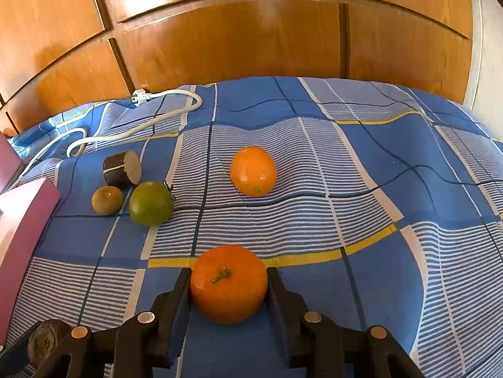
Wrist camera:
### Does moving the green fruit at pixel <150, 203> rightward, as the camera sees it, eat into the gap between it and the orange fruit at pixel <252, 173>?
Yes

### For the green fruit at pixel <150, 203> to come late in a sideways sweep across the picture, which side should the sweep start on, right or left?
Right

